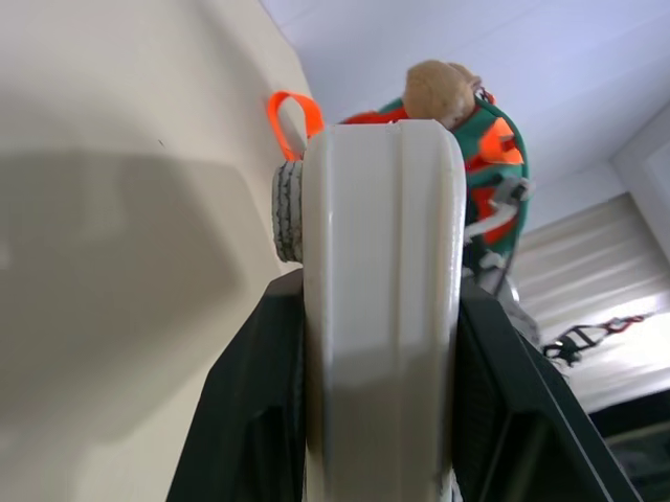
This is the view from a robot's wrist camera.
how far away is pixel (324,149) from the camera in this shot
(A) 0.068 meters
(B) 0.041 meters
(A)
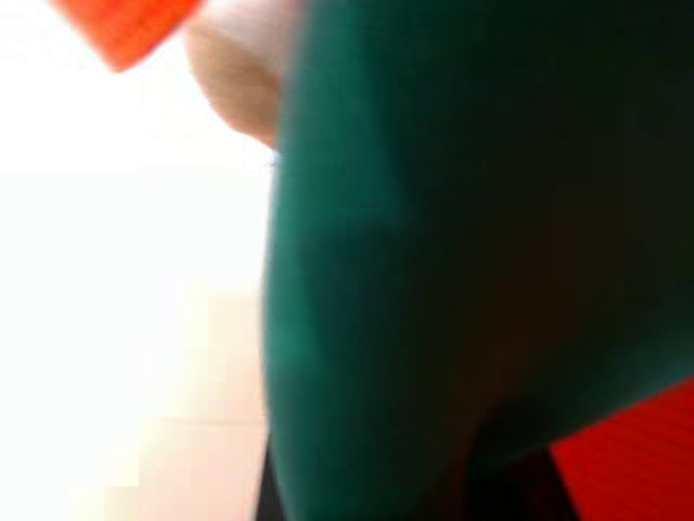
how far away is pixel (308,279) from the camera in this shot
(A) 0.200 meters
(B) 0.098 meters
(B)
